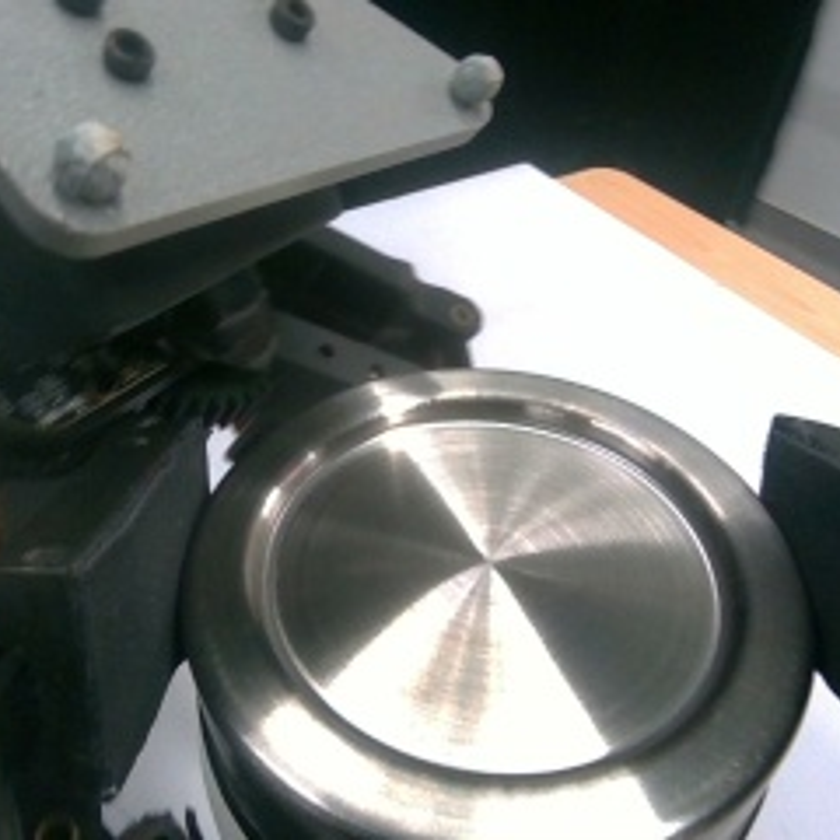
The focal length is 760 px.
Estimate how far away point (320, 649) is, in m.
0.075
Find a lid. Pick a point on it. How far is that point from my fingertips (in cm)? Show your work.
Where the fingertips would meet: at (474, 478), depth: about 11.2 cm
Lid: at (495, 624), depth: about 7.7 cm
Ahead = object depth - fingertip depth = 7.7 - 11.2 = -3.5 cm
Right of the fingertips: about -0.1 cm
Down from the fingertips: about 1.2 cm
Straight-line distance = sqrt(ahead^2 + right^2 + down^2) = sqrt((-3.5)^2 + (-0.1)^2 + 1.2^2) = 3.7 cm
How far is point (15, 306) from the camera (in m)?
0.079
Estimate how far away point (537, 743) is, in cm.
6.9
